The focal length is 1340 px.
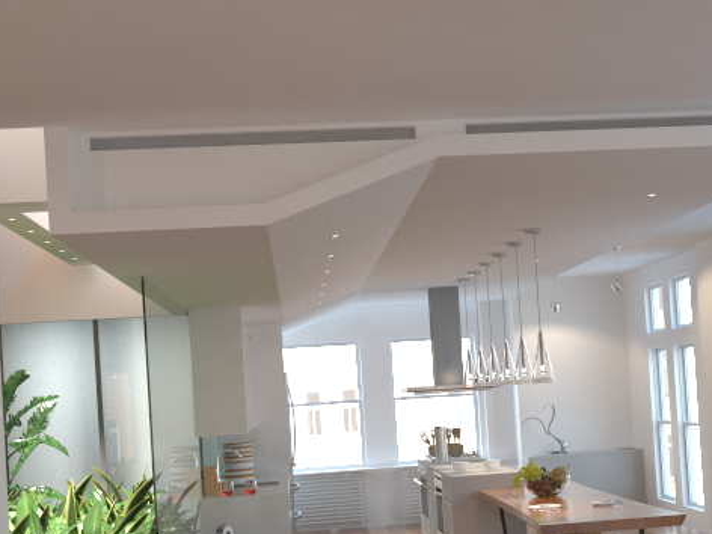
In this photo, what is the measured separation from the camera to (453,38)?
4523 mm

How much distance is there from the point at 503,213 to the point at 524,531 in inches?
150

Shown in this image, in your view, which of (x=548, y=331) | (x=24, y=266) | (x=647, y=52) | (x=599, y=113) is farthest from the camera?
(x=548, y=331)

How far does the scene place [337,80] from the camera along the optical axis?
505 cm

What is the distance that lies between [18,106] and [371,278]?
6.50 m

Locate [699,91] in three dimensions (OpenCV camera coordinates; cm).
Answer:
(142, -73, 551)

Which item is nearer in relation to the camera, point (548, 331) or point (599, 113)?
point (599, 113)

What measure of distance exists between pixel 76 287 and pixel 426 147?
5.88 meters

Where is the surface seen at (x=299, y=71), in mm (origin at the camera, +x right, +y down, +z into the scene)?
(-197, -696, 4892)

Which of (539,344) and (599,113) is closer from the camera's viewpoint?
(599,113)

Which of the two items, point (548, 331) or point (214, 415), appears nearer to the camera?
point (214, 415)

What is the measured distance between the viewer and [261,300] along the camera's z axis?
32.6 feet

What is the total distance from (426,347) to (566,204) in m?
8.39

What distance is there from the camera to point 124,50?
4.51m

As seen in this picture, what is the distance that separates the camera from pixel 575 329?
15129mm

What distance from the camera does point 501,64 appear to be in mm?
4904

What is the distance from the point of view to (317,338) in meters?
15.5

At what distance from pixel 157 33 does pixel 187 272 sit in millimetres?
3260

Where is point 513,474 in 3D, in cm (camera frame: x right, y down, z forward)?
(127, 167, 1063)

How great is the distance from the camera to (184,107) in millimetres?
5401

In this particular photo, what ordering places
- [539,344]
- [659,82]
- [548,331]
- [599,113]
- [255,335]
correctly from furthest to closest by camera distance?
1. [548,331]
2. [255,335]
3. [539,344]
4. [599,113]
5. [659,82]

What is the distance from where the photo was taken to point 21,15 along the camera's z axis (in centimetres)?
408

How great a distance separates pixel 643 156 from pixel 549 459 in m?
9.03
